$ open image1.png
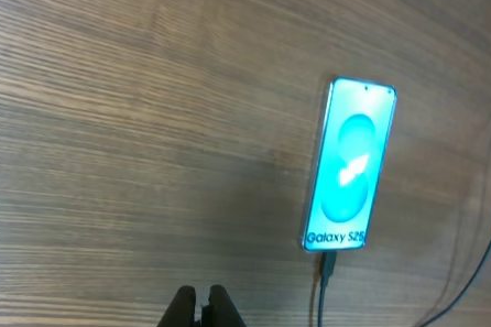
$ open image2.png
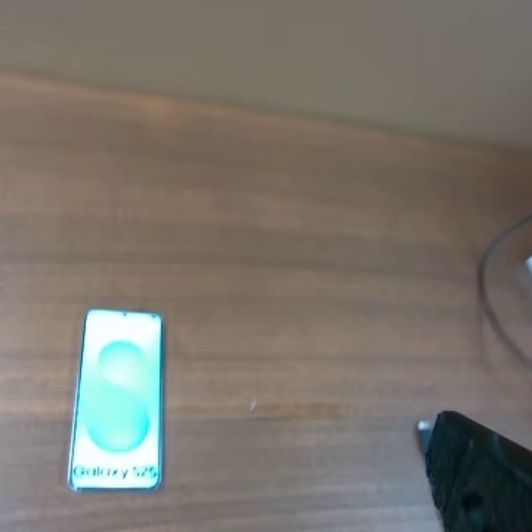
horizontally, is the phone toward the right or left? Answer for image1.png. right
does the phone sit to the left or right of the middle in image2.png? left
